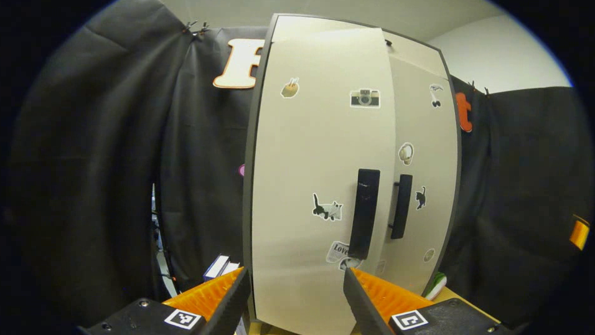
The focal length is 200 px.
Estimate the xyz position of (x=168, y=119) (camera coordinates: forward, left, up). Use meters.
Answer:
(0.631, 0.493, 0.222)

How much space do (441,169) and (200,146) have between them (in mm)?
784

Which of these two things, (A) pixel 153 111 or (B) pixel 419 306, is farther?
(A) pixel 153 111

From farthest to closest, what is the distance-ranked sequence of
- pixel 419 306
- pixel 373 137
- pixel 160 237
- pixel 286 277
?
pixel 160 237 → pixel 286 277 → pixel 373 137 → pixel 419 306

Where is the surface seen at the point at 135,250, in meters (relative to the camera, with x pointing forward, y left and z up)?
(0.454, 0.556, -0.301)

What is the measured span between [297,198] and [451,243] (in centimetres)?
109.9

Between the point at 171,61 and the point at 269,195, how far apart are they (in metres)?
0.743

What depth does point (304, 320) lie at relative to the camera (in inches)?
12.33

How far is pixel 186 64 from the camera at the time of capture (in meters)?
0.660

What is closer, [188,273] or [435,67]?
[435,67]

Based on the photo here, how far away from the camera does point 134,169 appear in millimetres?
484

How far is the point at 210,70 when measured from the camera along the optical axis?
689 mm

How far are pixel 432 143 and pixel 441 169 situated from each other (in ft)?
0.243

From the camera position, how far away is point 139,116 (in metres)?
0.484

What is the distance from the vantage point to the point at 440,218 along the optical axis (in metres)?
0.381

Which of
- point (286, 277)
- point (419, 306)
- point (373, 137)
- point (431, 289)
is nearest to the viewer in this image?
point (419, 306)

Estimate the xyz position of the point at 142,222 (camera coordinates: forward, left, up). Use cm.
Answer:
(50.9, 54.0, -20.0)

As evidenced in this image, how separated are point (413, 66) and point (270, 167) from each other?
0.467 metres

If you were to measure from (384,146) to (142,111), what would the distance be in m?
0.703

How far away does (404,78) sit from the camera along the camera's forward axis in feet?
1.268

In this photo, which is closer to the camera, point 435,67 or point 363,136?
point 363,136

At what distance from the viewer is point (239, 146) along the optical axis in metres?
0.716

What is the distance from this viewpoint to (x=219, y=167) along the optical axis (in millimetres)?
713
